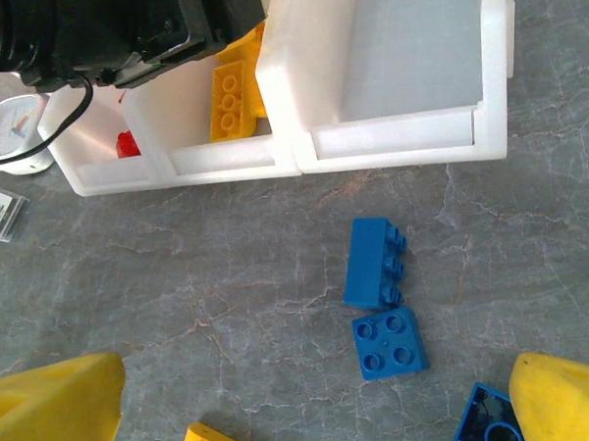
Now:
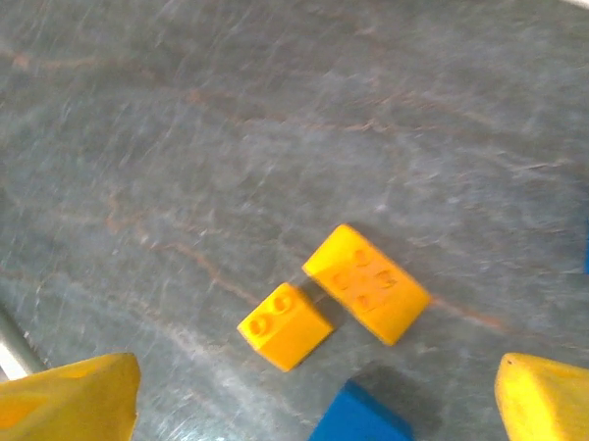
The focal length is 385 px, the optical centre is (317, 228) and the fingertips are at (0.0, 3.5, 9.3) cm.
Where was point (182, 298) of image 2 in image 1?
out of view
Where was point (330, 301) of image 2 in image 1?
out of view
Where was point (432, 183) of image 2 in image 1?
[248, 353]
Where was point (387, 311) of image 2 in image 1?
out of view
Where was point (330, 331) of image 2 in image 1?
out of view
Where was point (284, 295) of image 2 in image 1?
out of view
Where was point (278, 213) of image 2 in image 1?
[155, 431]
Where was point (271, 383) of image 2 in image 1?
out of view
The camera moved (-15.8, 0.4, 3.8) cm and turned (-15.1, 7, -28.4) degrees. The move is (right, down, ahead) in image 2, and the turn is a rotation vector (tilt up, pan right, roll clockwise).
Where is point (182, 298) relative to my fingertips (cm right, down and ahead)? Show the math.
Same point in image 1: out of view, so can't triangulate
Estimated depth ≈ 22.7 cm
Right of the camera = (x − centre x) × depth / focal length = (182 − 317) × 22.7 / 385 = -8.0 cm
Down from the camera = (y − centre y) × depth / focal length = (298 − 228) × 22.7 / 385 = 4.1 cm
From the fingertips = (right, down, depth) − fingertips = (-8.0, 4.1, 22.7) − (0.0, 3.5, 9.3) = (-8.0, 0.6, 13.4) cm
Would the fingertips close on that exact spot? no
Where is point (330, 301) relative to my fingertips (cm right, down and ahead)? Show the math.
Same point in image 1: out of view, so can't triangulate
Estimated depth ≈ 21.1 cm
Right of the camera = (x − centre x) × depth / focal length = (330 − 317) × 21.1 / 385 = 0.7 cm
Down from the camera = (y − centre y) × depth / focal length = (301 − 228) × 21.1 / 385 = 4.0 cm
From the fingertips = (right, down, depth) − fingertips = (0.7, 4.0, 21.1) − (0.0, 3.5, 9.3) = (0.7, 0.5, 11.8) cm
Would the fingertips close on that exact spot? no
